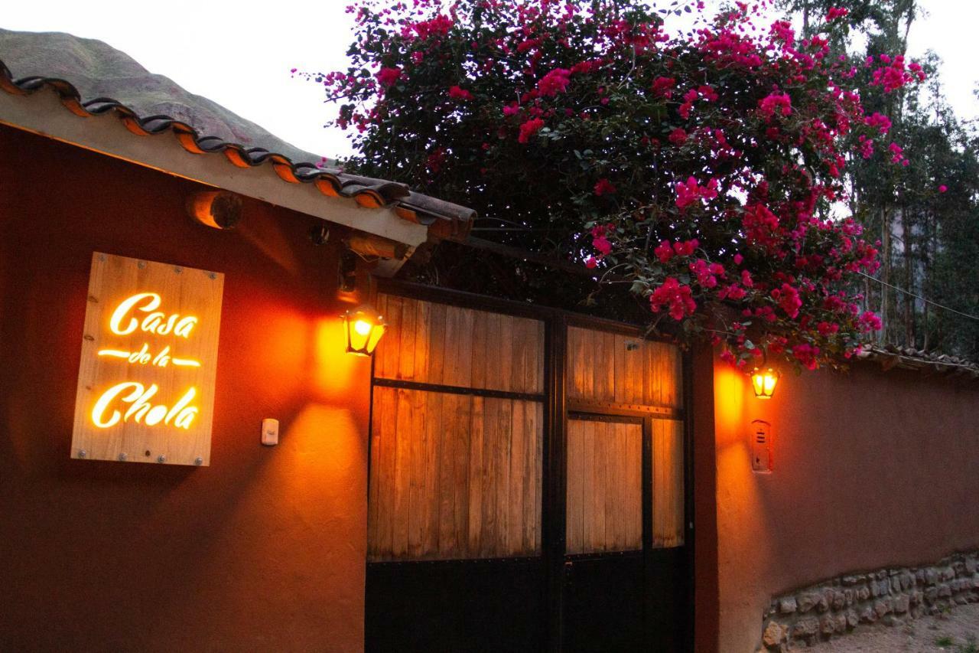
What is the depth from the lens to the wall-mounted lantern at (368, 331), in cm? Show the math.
Opposite edges: (364, 307), (364, 356)
Real size across the view ≈ 26.1 cm
Size in the image = 356 - 307 = 49 px
Focal length ≈ 840 px
Depth = focal length × real size / size in the image = 840 × 26.1 / 49 = 447.4 cm
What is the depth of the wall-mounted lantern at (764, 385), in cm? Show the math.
Opposite edges: (764, 368), (764, 399)
Real size across the view ≈ 27.6 cm
Size in the image = 399 - 368 = 31 px
Depth = focal length × real size / size in the image = 840 × 27.6 / 31 = 747.9 cm
